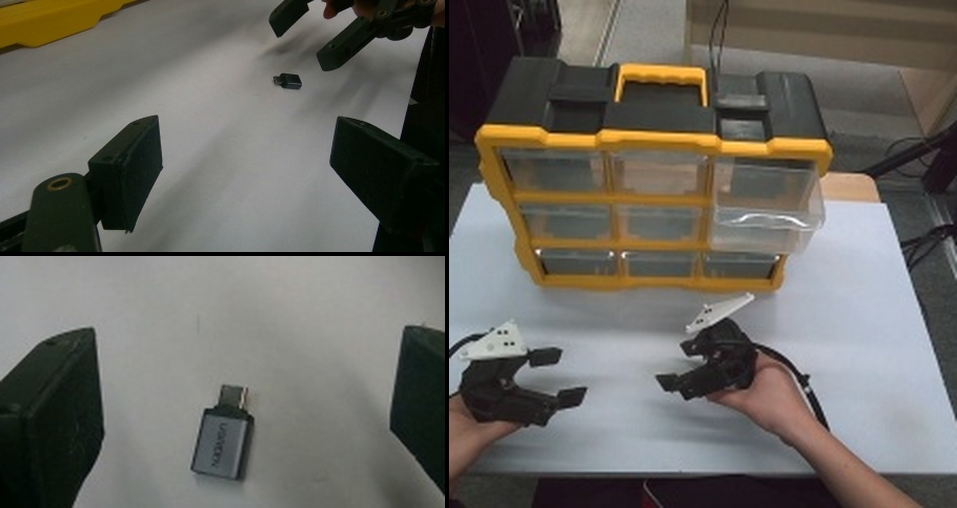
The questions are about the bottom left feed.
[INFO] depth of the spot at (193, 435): 5.4 inches.
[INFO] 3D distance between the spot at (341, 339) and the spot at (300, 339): 0.5 inches.
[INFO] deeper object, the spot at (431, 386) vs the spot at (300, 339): The spot at (300, 339).
